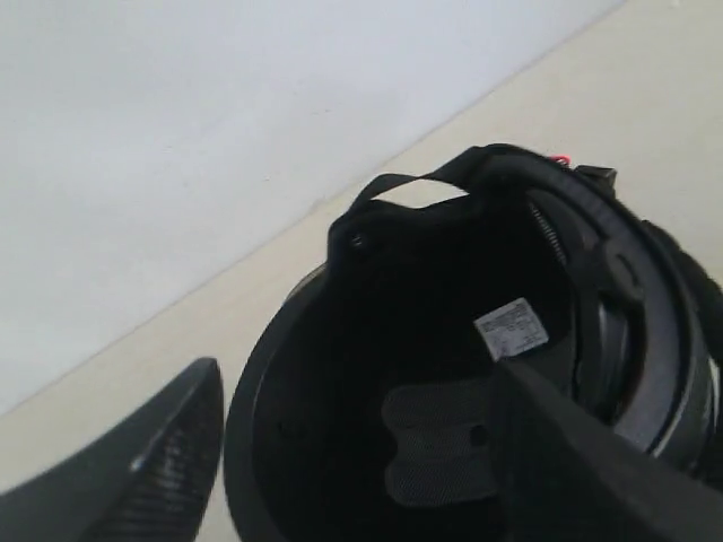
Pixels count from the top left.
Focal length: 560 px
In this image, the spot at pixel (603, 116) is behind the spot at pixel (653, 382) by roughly 23.9 centimeters.
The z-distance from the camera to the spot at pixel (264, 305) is 58.6 centimeters.
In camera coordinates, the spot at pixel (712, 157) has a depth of 36.2 centimeters.
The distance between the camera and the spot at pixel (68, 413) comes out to 73.9 centimeters.
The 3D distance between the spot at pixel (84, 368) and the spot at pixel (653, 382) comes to 75.8 centimeters.
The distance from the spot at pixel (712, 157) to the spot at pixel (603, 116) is 8.8 centimeters.
